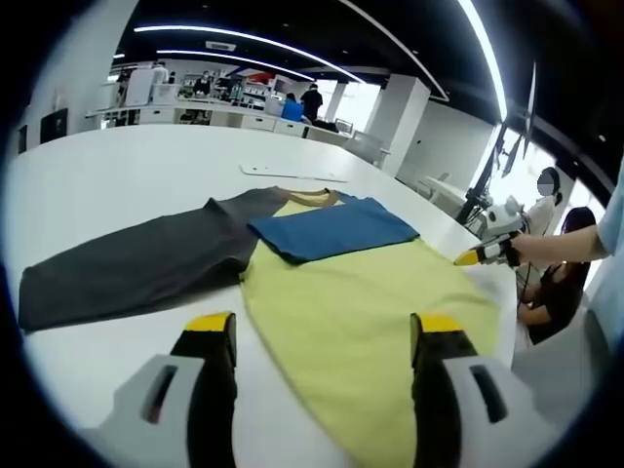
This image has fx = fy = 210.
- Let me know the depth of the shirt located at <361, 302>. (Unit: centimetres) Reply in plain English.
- The camera is separated from the shirt located at <361, 302> by 20.0 cm.
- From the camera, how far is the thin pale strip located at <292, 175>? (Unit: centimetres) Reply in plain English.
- The depth of the thin pale strip located at <292, 175> is 48.2 cm.
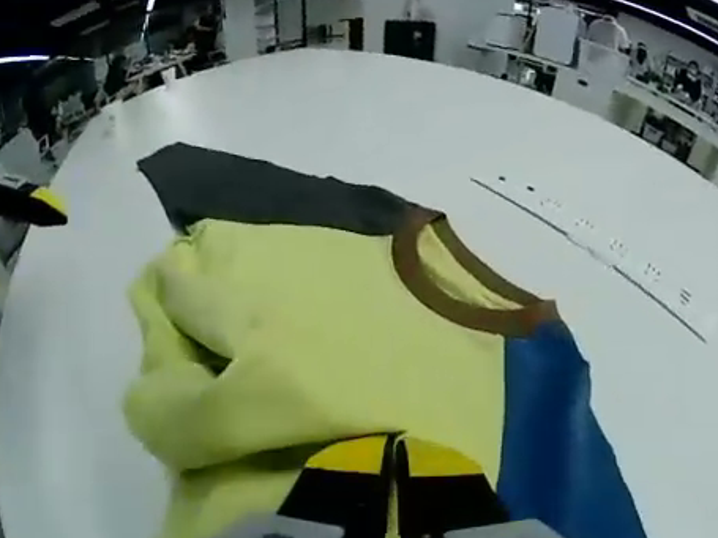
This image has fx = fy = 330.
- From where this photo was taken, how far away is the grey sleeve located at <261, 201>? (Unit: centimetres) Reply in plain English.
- The photo places the grey sleeve located at <261, 201> at a depth of 30.9 cm.
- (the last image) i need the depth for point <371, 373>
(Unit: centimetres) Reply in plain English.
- The depth of point <371, 373> is 17.4 cm.
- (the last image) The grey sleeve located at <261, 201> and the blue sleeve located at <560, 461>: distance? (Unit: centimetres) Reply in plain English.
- As the crow flies, the grey sleeve located at <261, 201> to the blue sleeve located at <560, 461> is 31.4 cm.
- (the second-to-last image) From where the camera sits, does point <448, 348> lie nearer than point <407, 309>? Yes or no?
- yes
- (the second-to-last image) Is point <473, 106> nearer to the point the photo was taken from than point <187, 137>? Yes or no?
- no
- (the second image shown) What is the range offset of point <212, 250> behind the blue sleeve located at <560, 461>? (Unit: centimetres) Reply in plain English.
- Compared with the blue sleeve located at <560, 461>, point <212, 250> is farther from the lens by 12.6 cm.
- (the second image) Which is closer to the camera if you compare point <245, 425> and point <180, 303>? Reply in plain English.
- From the camera's viewpoint, the closer of point <245, 425> and point <180, 303> is point <245, 425>.
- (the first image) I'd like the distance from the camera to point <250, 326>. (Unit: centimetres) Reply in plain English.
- The estimated depth of point <250, 326> from the camera is 14.4 cm.
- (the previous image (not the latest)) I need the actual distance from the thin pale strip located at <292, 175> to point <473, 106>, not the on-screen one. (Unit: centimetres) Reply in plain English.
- Taking depth into account, the thin pale strip located at <292, 175> and point <473, 106> are 506.2 cm apart.
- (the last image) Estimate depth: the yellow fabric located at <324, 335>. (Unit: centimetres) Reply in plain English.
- The camera is separated from the yellow fabric located at <324, 335> by 19.2 cm.
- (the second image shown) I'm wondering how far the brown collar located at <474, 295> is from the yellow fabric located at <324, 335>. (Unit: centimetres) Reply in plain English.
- Between the yellow fabric located at <324, 335> and the brown collar located at <474, 295>, the distance is 10.0 cm.
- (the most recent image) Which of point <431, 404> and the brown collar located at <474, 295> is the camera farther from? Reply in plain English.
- From the camera's viewpoint, the farther of point <431, 404> and the brown collar located at <474, 295> is the brown collar located at <474, 295>.
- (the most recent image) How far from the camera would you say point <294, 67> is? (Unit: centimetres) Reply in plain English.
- The distance from the camera to point <294, 67> is 93.7 cm.
